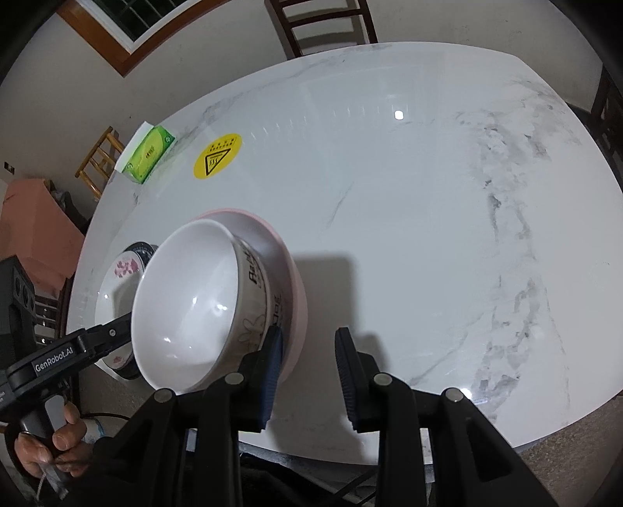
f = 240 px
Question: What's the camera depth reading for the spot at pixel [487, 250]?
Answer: Approx. 16.9 cm

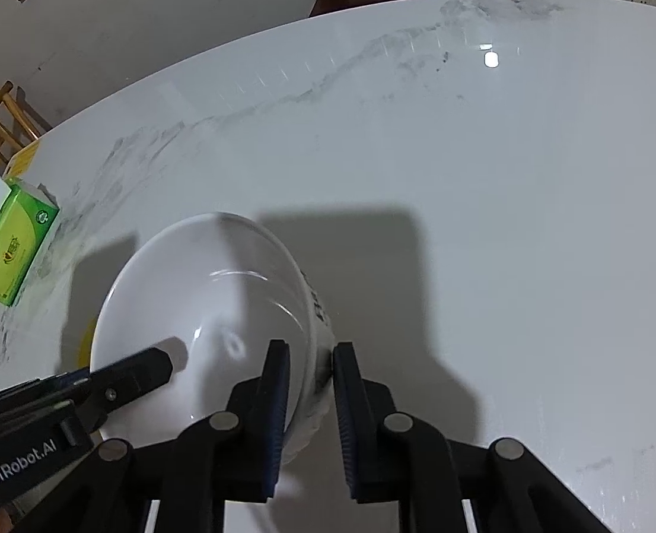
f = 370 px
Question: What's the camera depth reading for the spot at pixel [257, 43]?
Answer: Approx. 30.3 cm

